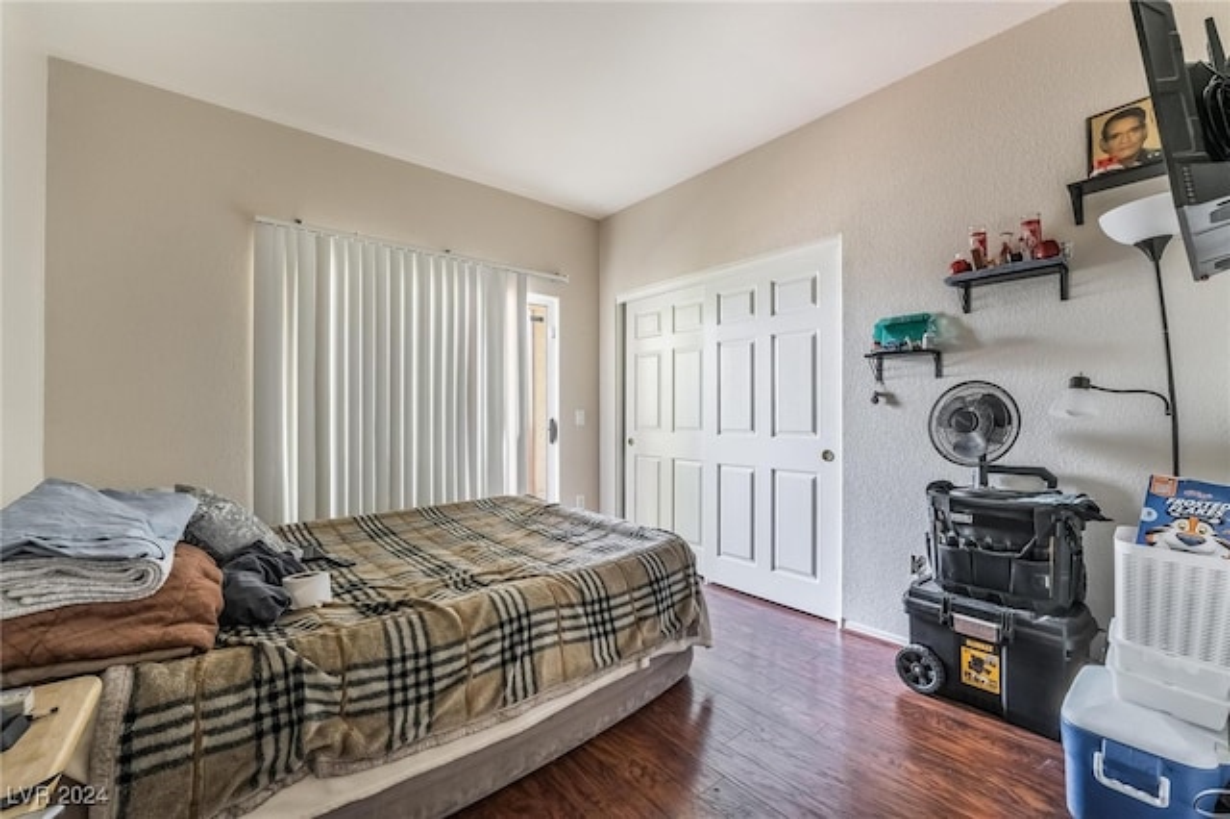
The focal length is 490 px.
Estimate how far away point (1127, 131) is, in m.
1.79
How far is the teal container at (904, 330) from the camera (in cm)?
227.9
